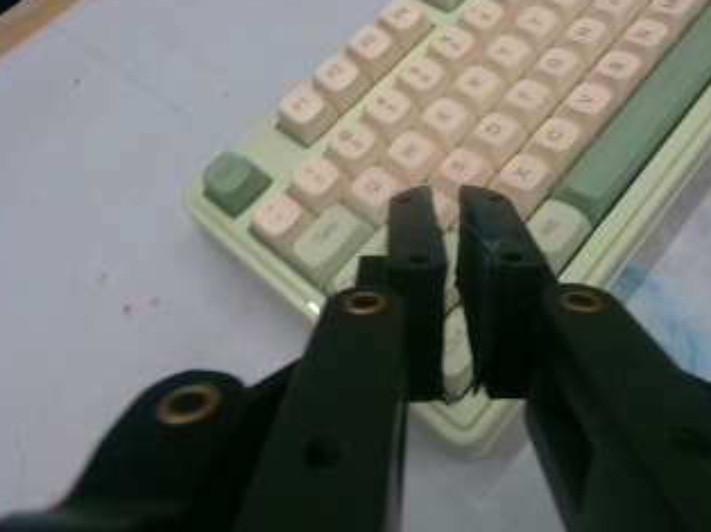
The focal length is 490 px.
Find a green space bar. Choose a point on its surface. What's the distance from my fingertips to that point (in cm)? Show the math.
Where the fingertips would meet: at (441, 239), depth ≈ 10.8 cm
Green space bar: at (596, 179), depth ≈ 15.7 cm
Ahead = object depth - fingertip depth = 15.7 - 10.8 = 4.9 cm
Right of the fingertips ≈ 5.2 cm
Down from the fingertips ≈ -2.1 cm
Distance = sqrt(ahead^2 + right^2 + down^2) = sqrt(4.9^2 + 5.2^2 + (-2.1)^2) = 7.4 cm
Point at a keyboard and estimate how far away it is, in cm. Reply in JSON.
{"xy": [558, 96], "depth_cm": 17.8}
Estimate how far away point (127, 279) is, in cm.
21.0
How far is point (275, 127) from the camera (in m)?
0.19
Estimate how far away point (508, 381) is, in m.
0.09
